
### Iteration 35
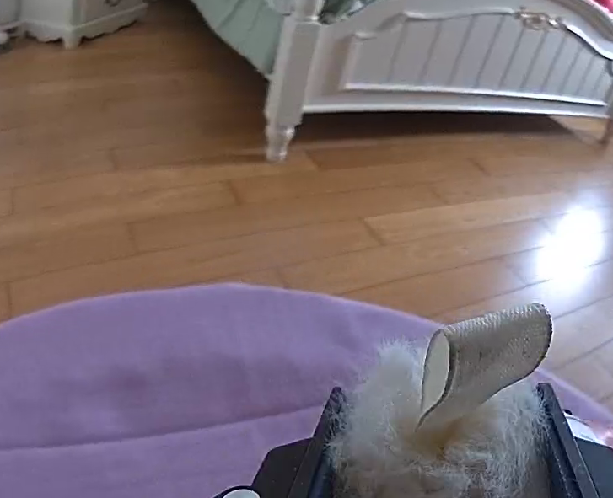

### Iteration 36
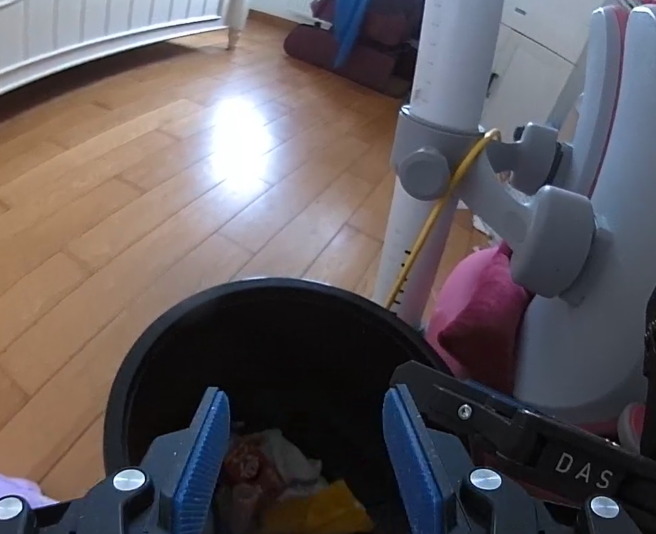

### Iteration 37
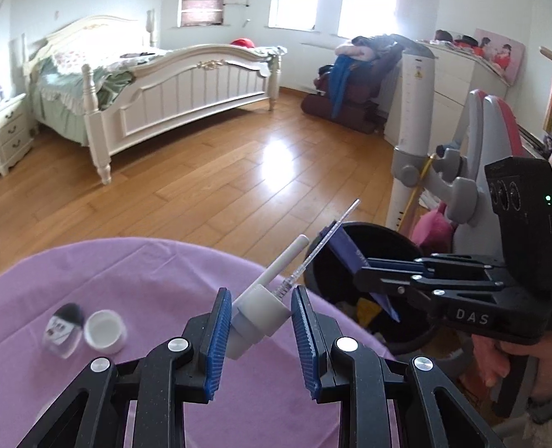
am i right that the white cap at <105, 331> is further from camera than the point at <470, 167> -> no
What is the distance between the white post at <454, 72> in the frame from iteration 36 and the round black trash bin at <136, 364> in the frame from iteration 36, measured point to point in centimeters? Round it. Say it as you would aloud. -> thirty-seven centimetres
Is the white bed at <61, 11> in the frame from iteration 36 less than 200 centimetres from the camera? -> yes
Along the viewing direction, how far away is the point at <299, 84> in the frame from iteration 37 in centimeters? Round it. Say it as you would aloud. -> three hundred seven centimetres
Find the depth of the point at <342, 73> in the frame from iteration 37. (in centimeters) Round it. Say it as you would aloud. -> two hundred five centimetres
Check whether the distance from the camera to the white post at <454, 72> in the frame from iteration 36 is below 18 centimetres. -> no
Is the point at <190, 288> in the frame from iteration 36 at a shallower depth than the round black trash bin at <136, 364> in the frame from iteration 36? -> no
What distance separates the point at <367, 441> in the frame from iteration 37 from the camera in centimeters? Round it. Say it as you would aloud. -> four centimetres
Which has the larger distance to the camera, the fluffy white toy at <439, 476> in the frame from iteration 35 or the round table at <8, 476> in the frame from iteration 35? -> the round table
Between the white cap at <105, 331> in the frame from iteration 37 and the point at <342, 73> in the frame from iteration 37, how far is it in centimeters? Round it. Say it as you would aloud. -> two hundred fifty-three centimetres
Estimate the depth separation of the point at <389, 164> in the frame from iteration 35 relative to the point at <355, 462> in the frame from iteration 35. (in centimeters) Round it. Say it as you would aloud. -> one hundred fifty-six centimetres
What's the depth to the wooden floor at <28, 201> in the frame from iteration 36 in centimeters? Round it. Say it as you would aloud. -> ninety-one centimetres
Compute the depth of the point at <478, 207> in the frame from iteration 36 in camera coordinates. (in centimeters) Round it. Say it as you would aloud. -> thirty-seven centimetres
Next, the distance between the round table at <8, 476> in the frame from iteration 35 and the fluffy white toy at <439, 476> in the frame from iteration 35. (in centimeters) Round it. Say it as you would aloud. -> twenty-one centimetres
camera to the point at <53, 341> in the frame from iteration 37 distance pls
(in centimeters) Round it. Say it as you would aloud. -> fourteen centimetres
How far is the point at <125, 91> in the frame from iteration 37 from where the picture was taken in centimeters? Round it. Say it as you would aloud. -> one hundred nine centimetres
